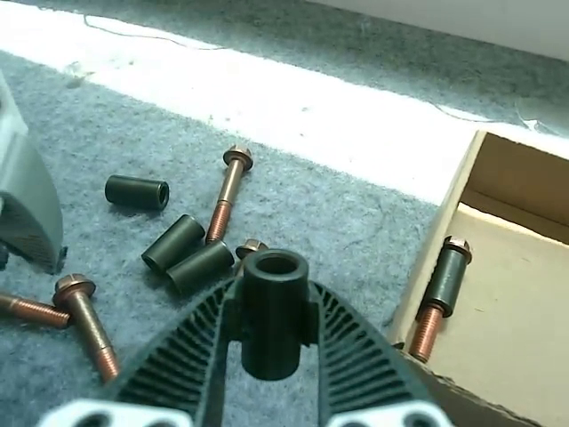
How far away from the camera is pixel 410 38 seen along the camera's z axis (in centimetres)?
40.1

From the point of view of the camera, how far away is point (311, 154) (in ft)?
0.97

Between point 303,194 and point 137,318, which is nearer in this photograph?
point 137,318

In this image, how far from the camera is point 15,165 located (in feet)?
0.41

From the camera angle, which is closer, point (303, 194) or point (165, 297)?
point (165, 297)

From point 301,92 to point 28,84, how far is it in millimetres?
224

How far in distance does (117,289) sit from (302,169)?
0.14 meters

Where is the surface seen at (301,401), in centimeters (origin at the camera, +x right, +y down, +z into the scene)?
(0.3, 9.0, 19.2)

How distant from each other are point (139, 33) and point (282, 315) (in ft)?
1.20

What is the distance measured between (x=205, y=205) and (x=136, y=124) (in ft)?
0.32

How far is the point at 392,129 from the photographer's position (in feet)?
1.04

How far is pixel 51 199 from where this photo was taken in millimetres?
144

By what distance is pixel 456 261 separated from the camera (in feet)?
0.73

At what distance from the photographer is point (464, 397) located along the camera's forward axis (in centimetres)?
15.3

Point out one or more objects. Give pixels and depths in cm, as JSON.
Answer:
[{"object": "upright black sleeve", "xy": [274, 311], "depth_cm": 11.5}]

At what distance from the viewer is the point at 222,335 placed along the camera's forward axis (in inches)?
4.06

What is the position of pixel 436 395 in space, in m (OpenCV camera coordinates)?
(0.057, 0.073, 0.162)
